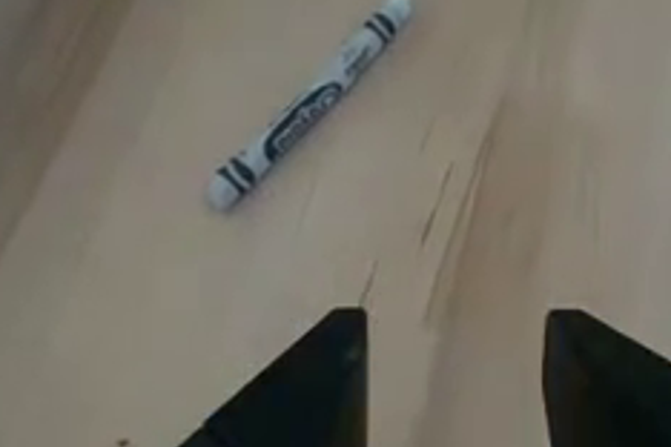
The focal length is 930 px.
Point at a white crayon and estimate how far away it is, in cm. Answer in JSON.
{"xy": [239, 176], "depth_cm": 24.3}
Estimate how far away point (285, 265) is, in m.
0.239
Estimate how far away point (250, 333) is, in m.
0.231
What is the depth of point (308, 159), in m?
0.253
